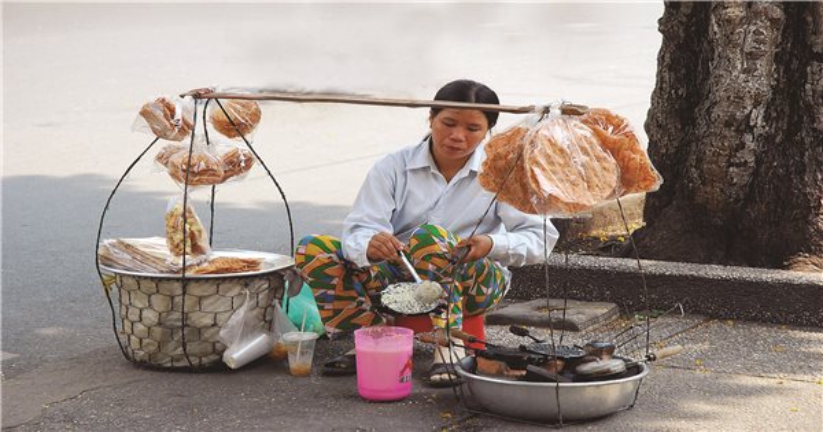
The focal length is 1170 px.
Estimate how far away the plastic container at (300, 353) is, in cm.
410.5
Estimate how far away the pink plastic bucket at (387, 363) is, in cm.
376.6
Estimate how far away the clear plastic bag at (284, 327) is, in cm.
427.0
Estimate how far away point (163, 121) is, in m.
4.258
